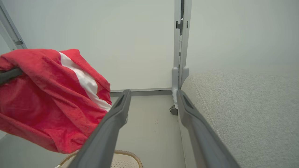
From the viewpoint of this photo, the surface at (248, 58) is 68.3 centimetres away.
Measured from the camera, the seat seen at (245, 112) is 24.7 centimetres away.
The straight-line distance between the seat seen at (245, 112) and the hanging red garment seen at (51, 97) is 37.5 centimetres.
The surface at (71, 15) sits 61.4 centimetres from the camera.
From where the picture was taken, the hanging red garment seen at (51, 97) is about 17.4 centimetres away.
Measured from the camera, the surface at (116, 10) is 59.4 centimetres away.
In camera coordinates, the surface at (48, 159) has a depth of 54.6 centimetres.
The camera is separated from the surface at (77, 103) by 19.7 centimetres.
